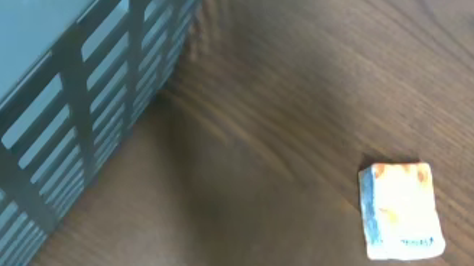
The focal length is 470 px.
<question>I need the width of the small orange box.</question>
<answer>Approx. 5.8 cm</answer>
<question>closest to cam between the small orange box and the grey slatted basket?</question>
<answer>The grey slatted basket</answer>
